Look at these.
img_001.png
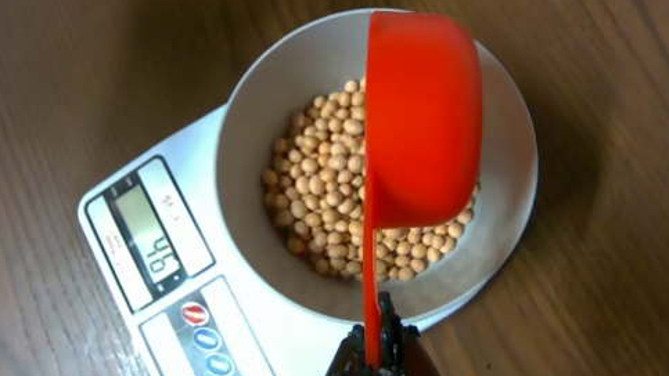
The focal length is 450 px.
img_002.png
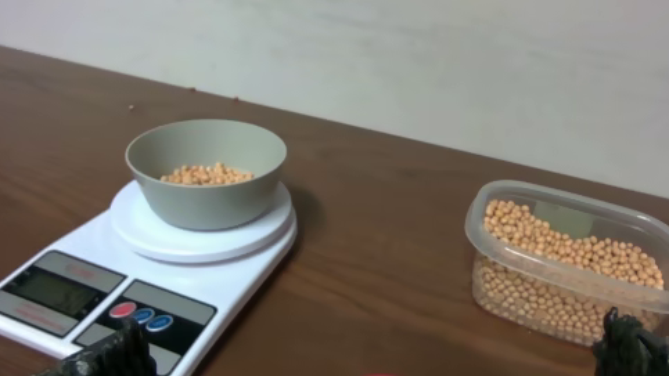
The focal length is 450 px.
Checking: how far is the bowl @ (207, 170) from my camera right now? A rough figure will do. It's about 40 centimetres away.
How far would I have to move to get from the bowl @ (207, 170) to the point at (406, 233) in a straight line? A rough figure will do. Best guess: 19 centimetres.
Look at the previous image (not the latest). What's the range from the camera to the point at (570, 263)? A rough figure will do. Looks like 23 centimetres.
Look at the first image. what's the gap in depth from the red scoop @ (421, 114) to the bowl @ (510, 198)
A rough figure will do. 7 centimetres more distance.
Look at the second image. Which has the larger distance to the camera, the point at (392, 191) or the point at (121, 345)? The point at (392, 191).
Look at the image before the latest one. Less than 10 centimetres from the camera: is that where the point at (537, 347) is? No.
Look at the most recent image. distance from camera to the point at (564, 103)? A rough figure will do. Roughly 54 centimetres from the viewpoint.
